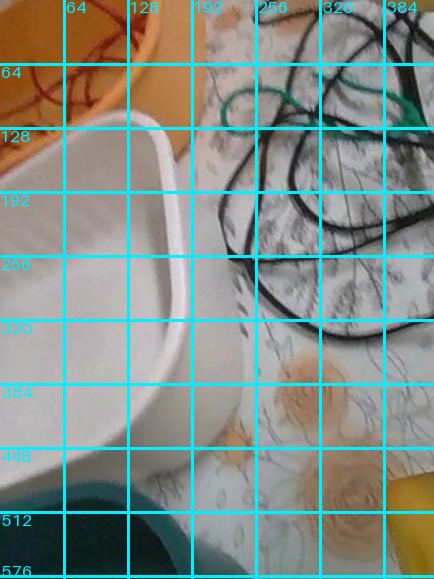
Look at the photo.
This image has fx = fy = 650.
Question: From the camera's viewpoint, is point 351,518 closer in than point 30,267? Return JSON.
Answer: {"answer": true}

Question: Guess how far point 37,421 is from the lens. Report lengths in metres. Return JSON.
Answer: {"answer_m": 0.328}

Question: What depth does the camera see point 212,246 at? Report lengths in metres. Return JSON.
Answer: {"answer_m": 0.280}

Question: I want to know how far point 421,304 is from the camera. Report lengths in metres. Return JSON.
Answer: {"answer_m": 0.245}

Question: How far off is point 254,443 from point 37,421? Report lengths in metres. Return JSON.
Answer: {"answer_m": 0.127}

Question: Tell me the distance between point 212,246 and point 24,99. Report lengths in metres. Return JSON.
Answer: {"answer_m": 0.283}

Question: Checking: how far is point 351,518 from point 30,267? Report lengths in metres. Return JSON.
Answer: {"answer_m": 0.230}

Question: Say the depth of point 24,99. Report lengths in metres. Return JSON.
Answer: {"answer_m": 0.486}

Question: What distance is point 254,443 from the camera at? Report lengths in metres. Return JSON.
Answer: {"answer_m": 0.259}

